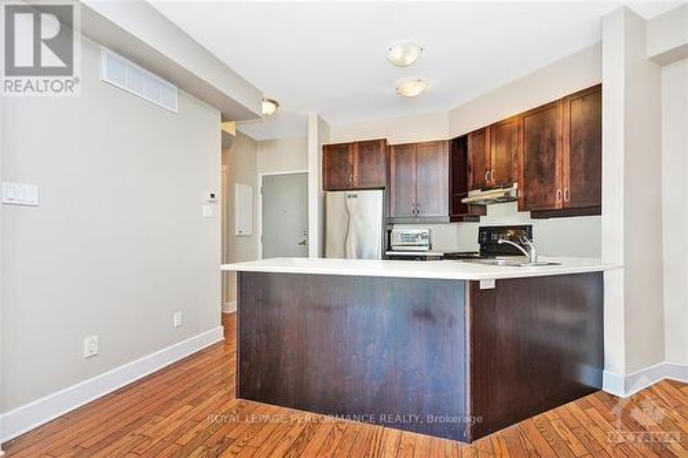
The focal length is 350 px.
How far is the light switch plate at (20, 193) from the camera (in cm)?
186.3
